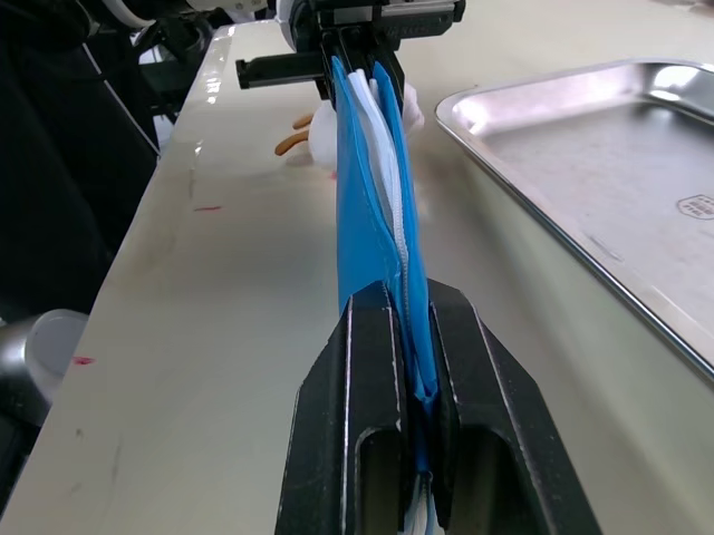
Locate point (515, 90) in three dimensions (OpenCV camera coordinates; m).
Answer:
(0.110, -0.120, 0.298)

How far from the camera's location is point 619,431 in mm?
132

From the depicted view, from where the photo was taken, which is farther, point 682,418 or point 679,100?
point 679,100

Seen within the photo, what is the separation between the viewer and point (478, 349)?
67 millimetres

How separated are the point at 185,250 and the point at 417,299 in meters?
0.183

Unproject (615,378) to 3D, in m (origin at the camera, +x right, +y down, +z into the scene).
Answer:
(0.088, 0.038, 0.146)

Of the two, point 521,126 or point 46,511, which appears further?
point 521,126

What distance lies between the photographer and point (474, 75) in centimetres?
39.1

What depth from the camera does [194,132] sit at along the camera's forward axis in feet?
1.150

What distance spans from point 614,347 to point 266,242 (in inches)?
6.36

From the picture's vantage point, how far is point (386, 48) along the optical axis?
0.196 m

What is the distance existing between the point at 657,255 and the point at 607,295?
4.1 centimetres

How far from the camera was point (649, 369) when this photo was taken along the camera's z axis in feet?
0.481

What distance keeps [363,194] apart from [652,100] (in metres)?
0.315

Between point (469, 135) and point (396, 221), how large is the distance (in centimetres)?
19.4

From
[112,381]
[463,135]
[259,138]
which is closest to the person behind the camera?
[112,381]

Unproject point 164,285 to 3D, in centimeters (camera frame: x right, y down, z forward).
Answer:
(-9.1, 1.0, 20.7)

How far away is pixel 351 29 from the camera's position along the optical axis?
0.198 meters

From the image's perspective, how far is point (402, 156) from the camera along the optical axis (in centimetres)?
10.7

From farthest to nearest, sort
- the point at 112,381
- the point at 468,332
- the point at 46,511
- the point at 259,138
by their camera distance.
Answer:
1. the point at 259,138
2. the point at 112,381
3. the point at 46,511
4. the point at 468,332

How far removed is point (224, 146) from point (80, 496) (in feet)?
0.812

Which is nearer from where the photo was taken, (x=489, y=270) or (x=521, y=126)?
(x=489, y=270)

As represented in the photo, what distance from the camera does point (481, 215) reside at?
22.3 centimetres
